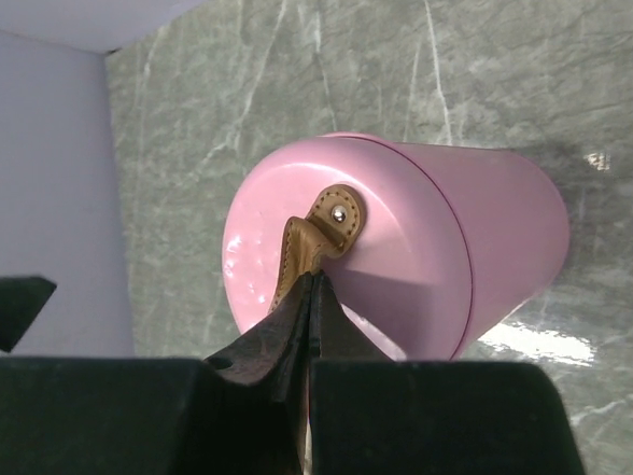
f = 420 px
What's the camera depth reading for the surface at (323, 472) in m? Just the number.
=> 0.029
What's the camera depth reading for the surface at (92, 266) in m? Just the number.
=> 0.679
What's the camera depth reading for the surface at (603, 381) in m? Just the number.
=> 0.238
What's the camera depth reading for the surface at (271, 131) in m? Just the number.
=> 0.406
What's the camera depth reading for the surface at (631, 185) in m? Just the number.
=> 0.216
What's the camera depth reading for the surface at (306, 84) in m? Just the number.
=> 0.367
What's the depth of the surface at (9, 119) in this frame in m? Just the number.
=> 0.596
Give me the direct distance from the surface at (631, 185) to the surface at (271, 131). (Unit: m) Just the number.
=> 0.292
